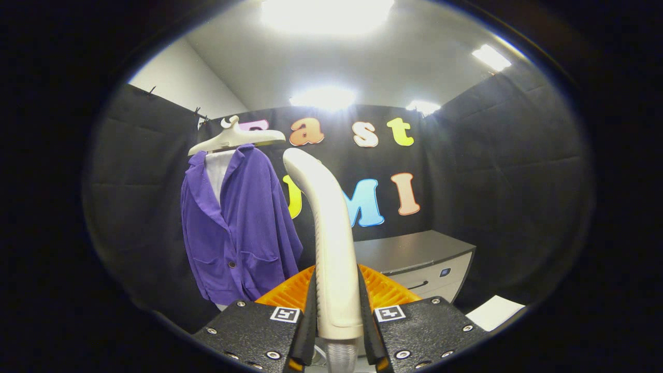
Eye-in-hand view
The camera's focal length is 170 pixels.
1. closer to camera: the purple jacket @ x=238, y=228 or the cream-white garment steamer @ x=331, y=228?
cream-white garment steamer
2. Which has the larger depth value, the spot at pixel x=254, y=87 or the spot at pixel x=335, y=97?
spot at pixel x=335, y=97
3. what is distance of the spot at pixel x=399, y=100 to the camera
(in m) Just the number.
3.03
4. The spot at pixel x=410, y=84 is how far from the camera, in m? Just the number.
2.38
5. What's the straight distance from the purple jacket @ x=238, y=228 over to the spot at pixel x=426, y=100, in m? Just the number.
4.15
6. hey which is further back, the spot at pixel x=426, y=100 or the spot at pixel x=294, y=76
spot at pixel x=426, y=100
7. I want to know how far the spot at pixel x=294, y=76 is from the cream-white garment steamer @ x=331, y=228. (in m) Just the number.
3.30
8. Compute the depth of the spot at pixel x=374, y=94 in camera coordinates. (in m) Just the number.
2.89
